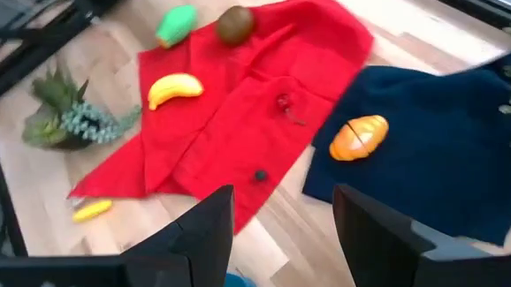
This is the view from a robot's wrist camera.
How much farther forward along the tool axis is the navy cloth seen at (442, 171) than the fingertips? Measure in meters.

0.204 m

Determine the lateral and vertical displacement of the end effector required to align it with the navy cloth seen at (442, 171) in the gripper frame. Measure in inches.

right by 7.9 in, down by 3.5 in

